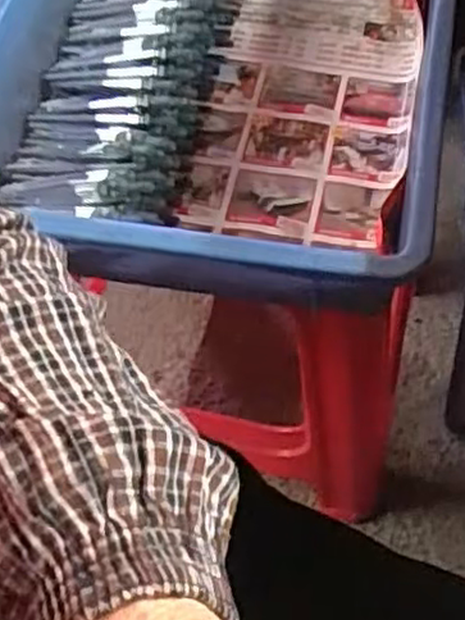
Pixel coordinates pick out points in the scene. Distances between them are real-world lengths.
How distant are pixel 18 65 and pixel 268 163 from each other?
19.3 centimetres

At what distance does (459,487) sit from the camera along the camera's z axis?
2.888 ft

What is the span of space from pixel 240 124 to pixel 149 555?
0.388m

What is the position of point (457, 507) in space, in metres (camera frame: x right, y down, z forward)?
(0.253, 0.222, 0.871)

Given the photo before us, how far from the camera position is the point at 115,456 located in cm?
23.0

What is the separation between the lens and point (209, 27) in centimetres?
55.6

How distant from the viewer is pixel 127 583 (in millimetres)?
209

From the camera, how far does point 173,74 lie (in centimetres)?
51.8

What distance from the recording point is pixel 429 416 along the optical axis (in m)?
0.916

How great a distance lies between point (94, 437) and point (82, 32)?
426 millimetres

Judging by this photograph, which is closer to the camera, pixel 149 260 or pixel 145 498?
pixel 145 498

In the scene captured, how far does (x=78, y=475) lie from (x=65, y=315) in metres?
0.079

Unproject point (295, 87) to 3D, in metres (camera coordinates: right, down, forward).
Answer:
(0.045, -0.158, 0.559)

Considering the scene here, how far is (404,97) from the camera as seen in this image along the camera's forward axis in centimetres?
53.4

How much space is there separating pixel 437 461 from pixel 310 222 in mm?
497

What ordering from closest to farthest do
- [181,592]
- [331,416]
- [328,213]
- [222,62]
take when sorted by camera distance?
[181,592]
[328,213]
[222,62]
[331,416]

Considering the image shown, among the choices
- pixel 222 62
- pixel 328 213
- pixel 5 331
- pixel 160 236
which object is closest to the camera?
pixel 5 331

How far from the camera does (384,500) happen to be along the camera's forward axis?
0.900 meters

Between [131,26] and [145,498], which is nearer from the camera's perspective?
[145,498]

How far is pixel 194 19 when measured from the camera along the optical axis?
21.28 inches

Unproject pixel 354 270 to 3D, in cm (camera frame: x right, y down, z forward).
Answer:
(6.2, -2.0, 40.0)

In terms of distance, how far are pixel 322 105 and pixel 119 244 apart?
0.200 metres
